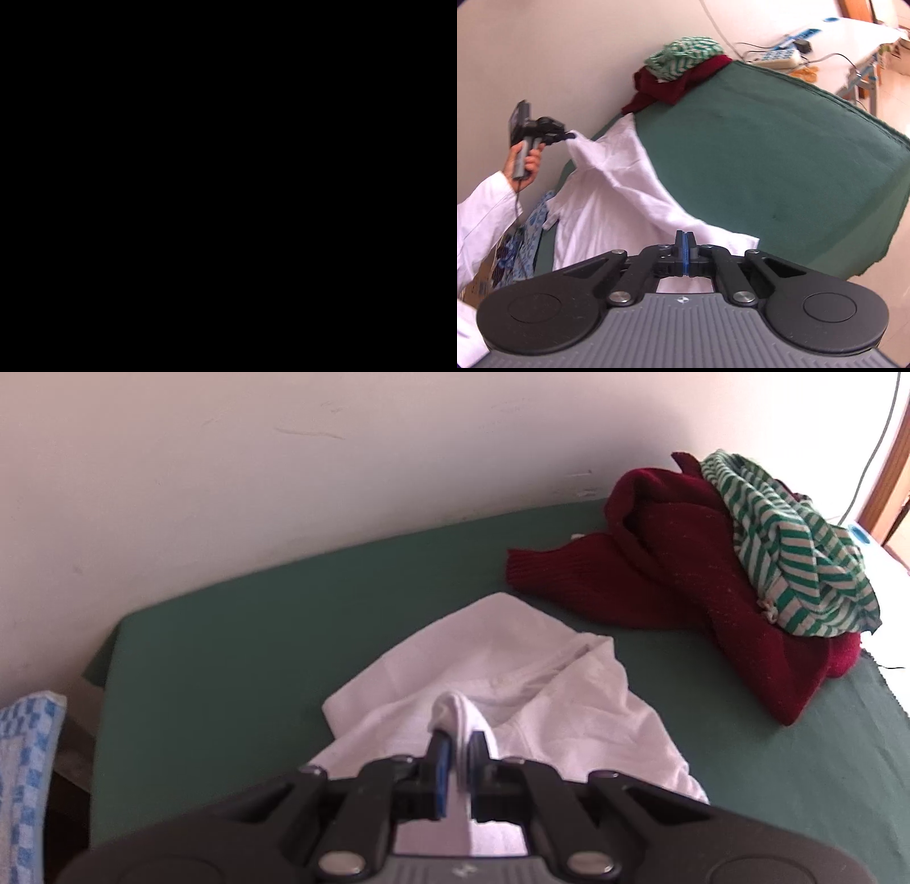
Prompt: camera to the power strip seen at (776, 58) distance pls
I need it in meters.
Response: 0.551

Prompt: Which is nearer to us in this shot, point (795, 294) or the white garment seen at (615, 197)?
Response: point (795, 294)

Prompt: what is distance between the power strip seen at (776, 58) and the white garment seen at (615, 197)
I need it in meters.
Response: 0.640

Prompt: How much distance separates the camera from point (773, 118) in meters?
Response: 0.346

Prompt: depth of point (752, 129)
I need it in meters.
Response: 0.363

Prompt: Tell me the distance between the camera and point (571, 24). I need it in meters.
Response: 0.518

Prompt: What's the camera depth reading for point (719, 186) in meters?
Response: 0.334

